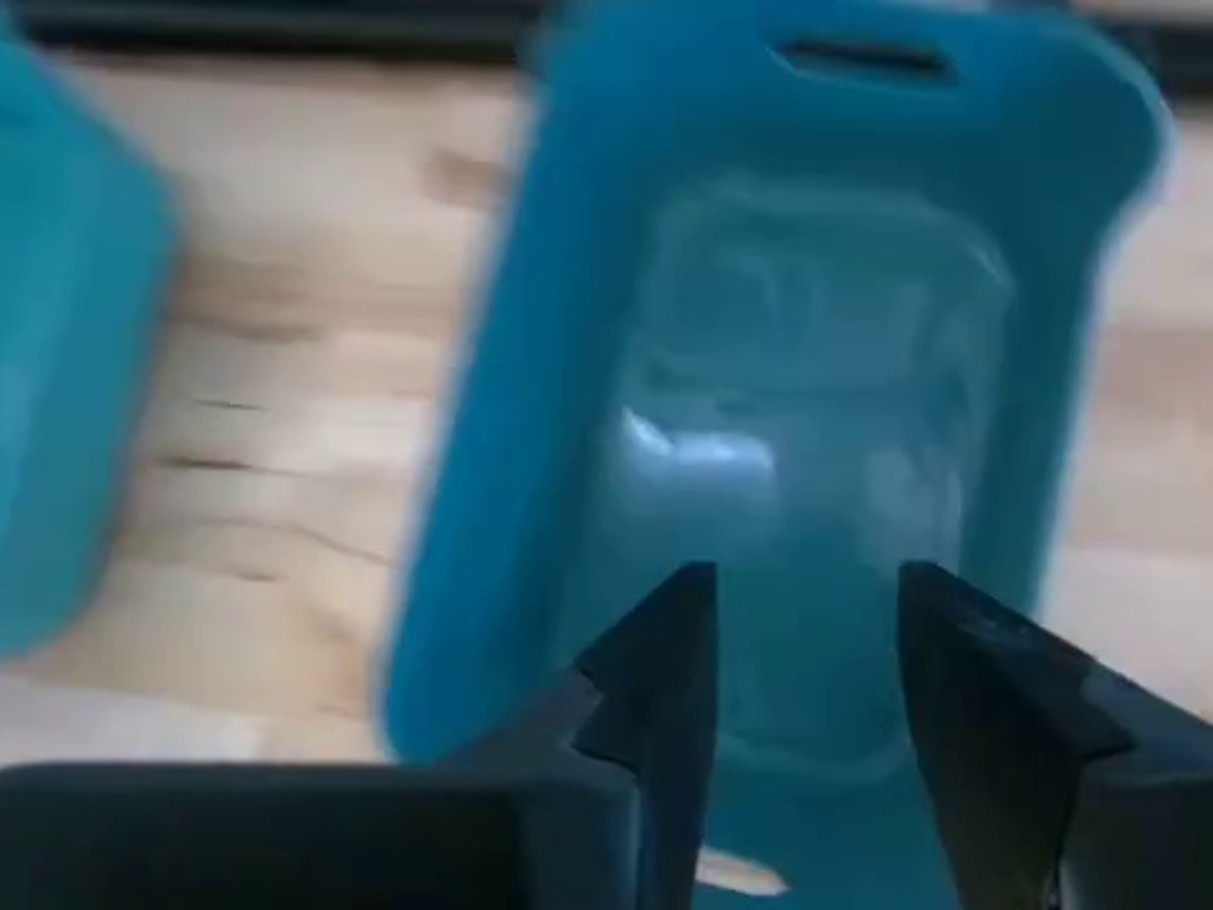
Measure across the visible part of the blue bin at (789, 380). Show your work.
Real size ≈ 15.2 cm
Opposite edges: (476, 354), (1052, 509)
Apparent size = √((1052 − 476)² + (509 − 354)²) = 596 px
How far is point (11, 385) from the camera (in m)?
0.285
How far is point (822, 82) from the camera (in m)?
0.214
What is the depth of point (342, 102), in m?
0.284
